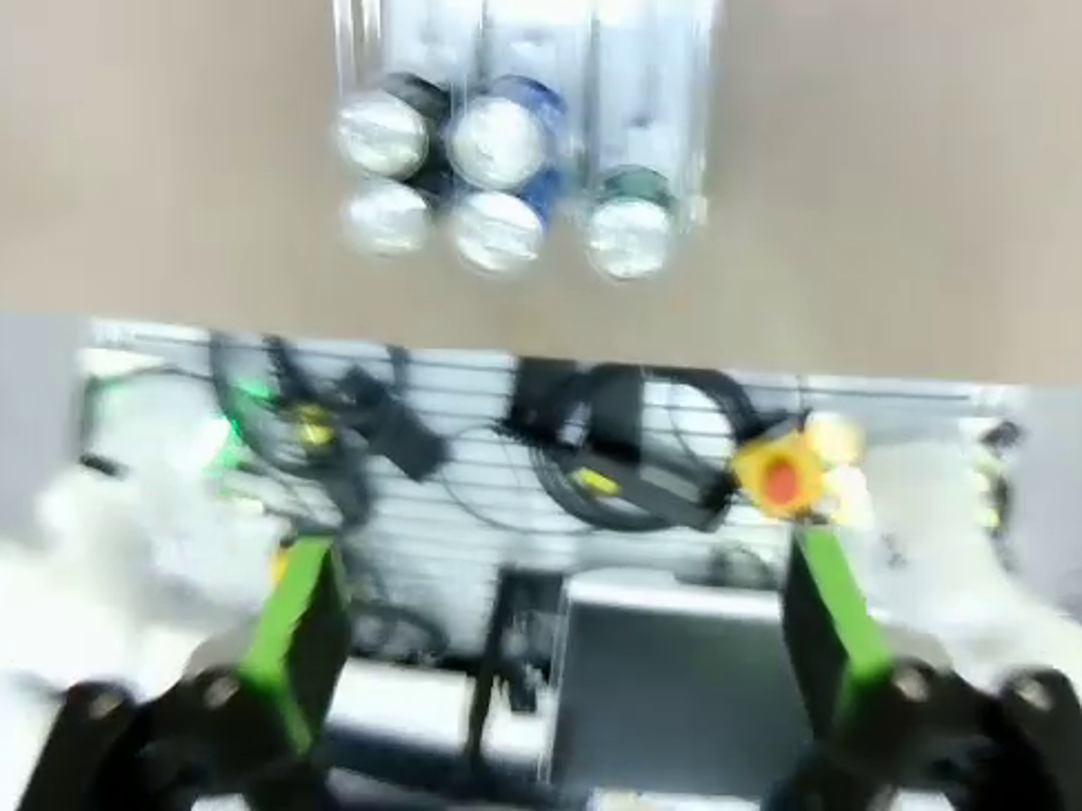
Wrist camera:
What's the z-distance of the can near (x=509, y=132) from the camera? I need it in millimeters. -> 429 mm.
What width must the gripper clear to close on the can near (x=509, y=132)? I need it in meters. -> 0.05 m.
